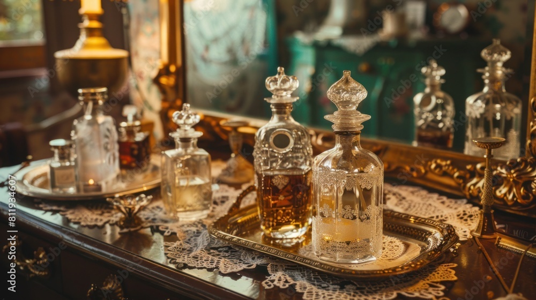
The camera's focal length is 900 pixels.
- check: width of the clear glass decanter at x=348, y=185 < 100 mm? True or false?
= true
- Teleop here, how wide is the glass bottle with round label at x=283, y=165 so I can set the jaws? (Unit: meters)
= 0.071
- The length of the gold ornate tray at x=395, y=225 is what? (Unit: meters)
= 0.296
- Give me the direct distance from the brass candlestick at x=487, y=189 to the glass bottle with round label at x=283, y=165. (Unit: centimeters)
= 25.7
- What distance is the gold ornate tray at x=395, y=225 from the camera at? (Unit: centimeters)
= 115.9
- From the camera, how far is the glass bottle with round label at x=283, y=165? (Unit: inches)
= 45.8
